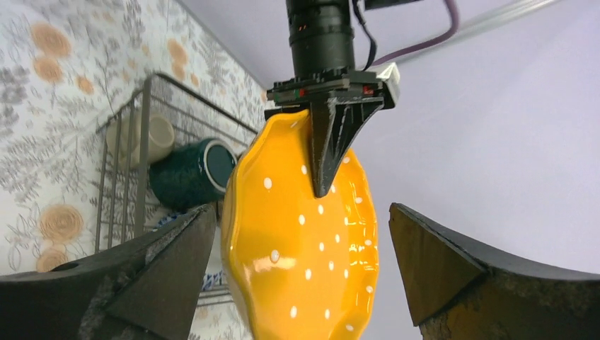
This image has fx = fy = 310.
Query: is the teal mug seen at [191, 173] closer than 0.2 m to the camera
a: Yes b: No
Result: b
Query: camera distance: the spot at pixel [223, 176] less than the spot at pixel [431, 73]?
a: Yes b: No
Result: a
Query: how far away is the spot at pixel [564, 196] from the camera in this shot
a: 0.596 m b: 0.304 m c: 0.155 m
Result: a
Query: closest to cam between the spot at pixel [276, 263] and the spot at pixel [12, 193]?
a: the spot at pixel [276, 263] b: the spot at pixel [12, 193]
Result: a
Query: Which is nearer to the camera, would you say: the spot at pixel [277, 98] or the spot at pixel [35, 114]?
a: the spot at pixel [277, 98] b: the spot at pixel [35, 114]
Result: a
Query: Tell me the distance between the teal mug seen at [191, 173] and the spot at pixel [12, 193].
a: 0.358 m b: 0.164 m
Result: b
